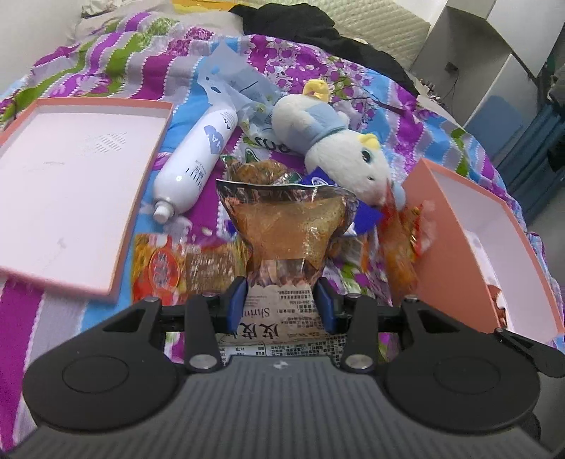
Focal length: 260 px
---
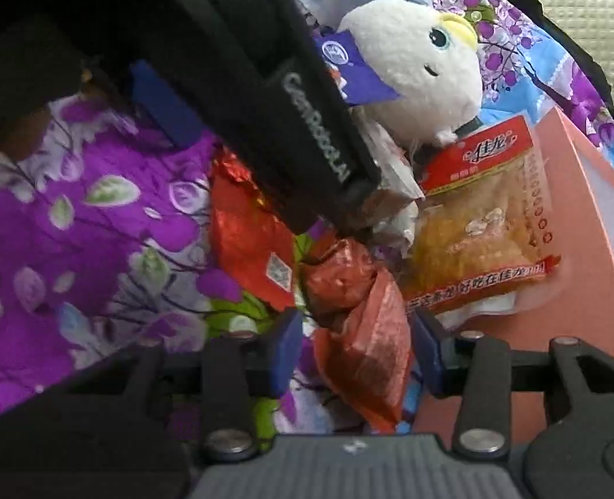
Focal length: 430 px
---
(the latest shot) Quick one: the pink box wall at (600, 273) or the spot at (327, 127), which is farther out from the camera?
The pink box wall at (600, 273).

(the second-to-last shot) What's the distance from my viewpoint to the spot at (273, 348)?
4.7 inches.

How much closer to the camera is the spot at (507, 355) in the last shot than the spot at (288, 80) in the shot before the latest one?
16.4 inches.

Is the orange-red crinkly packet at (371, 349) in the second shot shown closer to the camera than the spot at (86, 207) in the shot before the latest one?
Yes.

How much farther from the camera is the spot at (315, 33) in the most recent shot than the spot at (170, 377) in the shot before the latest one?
13.8 inches.

